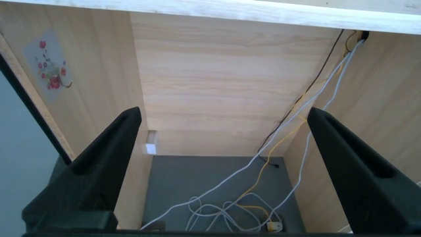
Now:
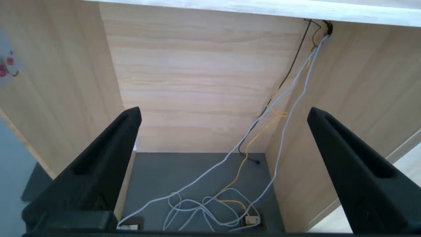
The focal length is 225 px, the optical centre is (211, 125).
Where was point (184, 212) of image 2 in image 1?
[205, 217]
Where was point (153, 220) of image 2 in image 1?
[174, 225]
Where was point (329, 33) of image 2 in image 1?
[364, 38]
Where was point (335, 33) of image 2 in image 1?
[373, 38]
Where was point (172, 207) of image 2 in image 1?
[193, 212]
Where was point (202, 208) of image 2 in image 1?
[223, 213]
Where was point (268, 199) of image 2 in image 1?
[289, 204]
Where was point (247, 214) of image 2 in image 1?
[270, 220]
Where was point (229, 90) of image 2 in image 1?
[254, 94]
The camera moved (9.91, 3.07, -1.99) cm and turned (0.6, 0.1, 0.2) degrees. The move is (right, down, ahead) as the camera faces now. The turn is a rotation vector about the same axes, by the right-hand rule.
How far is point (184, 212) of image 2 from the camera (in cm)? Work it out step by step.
Match in image 1: (205, 217)
Lens distortion: small
Corrected for the turn = (205, 217) rotated by (-0.6, -0.1, -0.2) degrees = (205, 220)
Shift in x = 205 - 184 = 21 px
Pixels from centre = 205 - 211 = -6 px
Depth = (focal length * move right - pixels from centre * move ahead) / shift = (225 * 9.91 - (-6) * (-1.99)) / 21 = (2229.75 - 11.94) / 21 = 2217.81 / 21 = 105.6 cm
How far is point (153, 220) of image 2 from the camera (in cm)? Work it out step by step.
Match in image 1: (174, 225)
Lens distortion: small
Corrected for the turn = (174, 225) rotated by (-0.6, -0.1, -0.2) degrees = (174, 228)
Shift in x = 174 - 153 = 21 px
Pixels from centre = 174 - 211 = -37 px
Depth = (focal length * move right - pixels from centre * move ahead) / shift = (225 * 9.91 - (-37) * (-1.99)) / 21 = (2229.75 - 73.63) / 21 = 2156.12 / 21 = 102.7 cm
